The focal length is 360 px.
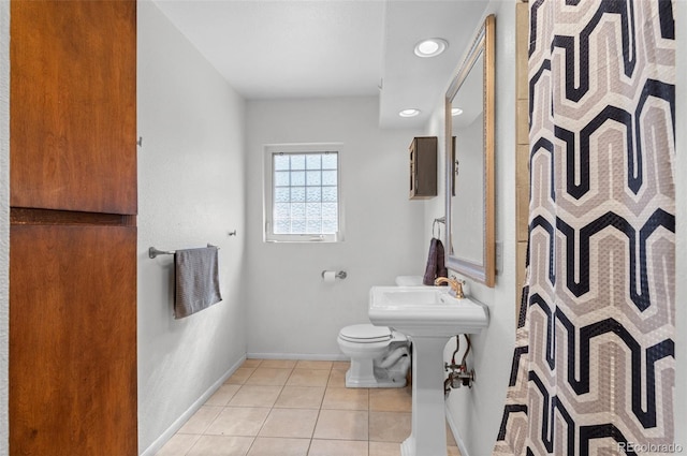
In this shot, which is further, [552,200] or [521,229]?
[521,229]

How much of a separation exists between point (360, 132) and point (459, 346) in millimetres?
2111

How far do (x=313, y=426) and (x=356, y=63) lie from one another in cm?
251

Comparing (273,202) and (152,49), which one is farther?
(273,202)

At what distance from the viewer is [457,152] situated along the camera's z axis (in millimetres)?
2018

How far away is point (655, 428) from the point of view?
55cm

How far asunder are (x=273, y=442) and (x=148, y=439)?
657 millimetres

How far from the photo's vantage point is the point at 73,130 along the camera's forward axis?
3.03ft

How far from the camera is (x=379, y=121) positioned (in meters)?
3.25

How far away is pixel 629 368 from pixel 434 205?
2280 millimetres

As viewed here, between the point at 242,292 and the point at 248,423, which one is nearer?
the point at 248,423

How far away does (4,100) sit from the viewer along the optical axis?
46cm

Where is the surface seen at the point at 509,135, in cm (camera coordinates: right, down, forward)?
(62, -34, 135)

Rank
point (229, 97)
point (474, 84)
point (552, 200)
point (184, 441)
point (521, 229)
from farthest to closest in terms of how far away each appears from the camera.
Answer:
point (229, 97), point (184, 441), point (474, 84), point (521, 229), point (552, 200)

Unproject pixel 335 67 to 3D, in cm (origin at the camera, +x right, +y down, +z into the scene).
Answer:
(-6, -123, 278)

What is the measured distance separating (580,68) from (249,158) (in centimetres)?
310

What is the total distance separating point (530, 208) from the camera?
85 centimetres

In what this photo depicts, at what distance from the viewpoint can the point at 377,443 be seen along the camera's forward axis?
2.06 m

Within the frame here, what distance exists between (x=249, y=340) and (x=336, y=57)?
102 inches

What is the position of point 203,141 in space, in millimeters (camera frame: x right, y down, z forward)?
(-994, -617, 2576)

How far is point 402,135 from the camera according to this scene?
3373 millimetres

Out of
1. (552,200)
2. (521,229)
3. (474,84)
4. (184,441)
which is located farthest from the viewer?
(184,441)

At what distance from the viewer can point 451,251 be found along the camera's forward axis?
2.21 metres
